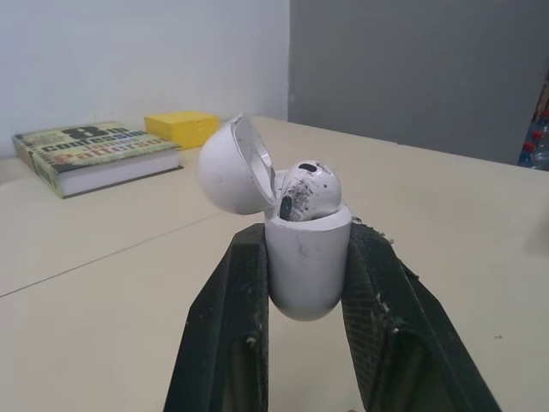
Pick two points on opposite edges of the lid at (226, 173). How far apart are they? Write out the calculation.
Actual size ≈ 1.7 cm
Endpoints: (201, 186), (268, 154)
Apparent size = √((268 - 201)² + (186 - 154)²) = 74 px
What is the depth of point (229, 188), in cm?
7.1
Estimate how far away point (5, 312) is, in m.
0.220
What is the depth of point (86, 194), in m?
0.399
